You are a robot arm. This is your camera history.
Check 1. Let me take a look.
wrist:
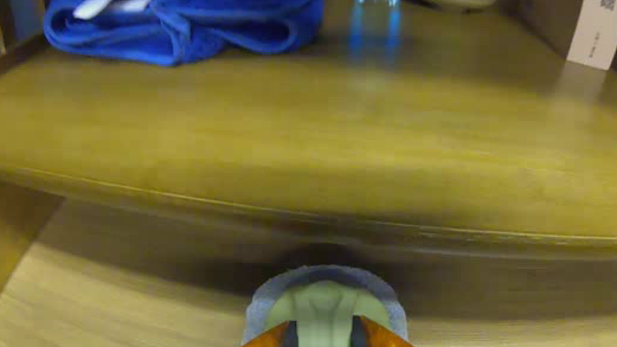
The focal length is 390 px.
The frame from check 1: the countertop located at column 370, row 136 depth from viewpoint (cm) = 14.8
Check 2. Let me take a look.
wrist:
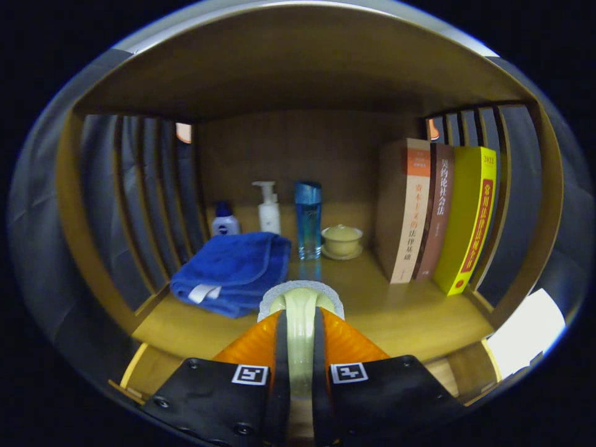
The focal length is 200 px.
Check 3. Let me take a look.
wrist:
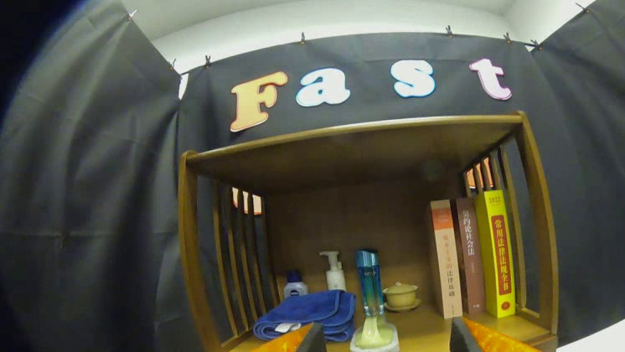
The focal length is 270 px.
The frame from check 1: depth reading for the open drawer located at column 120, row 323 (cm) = 19.4
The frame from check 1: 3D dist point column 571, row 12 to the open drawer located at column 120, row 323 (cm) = 40.0
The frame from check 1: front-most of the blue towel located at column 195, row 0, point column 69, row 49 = blue towel located at column 195, row 0
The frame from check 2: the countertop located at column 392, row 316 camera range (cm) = 24.9
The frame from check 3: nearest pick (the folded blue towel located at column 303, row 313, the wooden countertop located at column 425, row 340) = wooden countertop
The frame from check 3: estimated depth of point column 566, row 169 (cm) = 88.2
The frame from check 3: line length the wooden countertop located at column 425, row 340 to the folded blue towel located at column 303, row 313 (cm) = 24.0
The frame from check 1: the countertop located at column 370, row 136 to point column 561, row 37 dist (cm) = 23.2
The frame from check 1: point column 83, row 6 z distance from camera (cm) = 18.3
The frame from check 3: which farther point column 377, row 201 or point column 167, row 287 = point column 167, row 287
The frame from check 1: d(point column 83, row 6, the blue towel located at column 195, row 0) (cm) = 7.3
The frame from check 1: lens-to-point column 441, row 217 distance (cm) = 11.3
